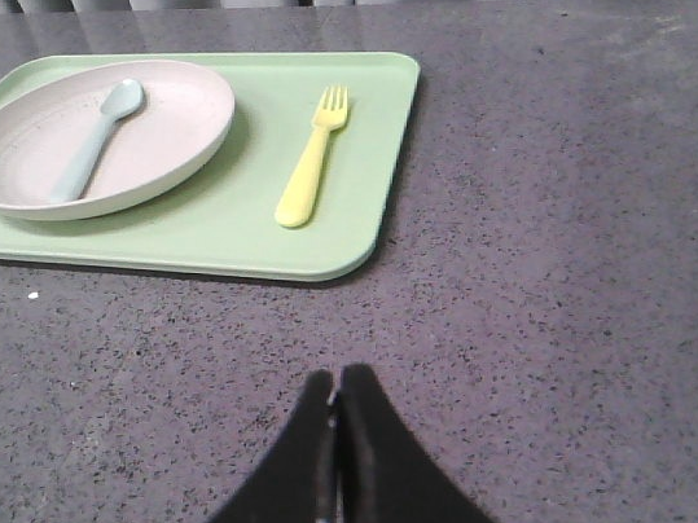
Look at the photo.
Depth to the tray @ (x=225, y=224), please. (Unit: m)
0.400 m.

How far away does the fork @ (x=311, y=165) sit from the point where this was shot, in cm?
42.4 cm.

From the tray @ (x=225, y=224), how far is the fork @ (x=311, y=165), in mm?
71 mm.

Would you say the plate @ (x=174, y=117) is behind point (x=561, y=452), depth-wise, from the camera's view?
Yep.

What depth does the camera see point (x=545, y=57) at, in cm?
52.2 cm.

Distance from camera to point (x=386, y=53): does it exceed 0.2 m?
Yep.

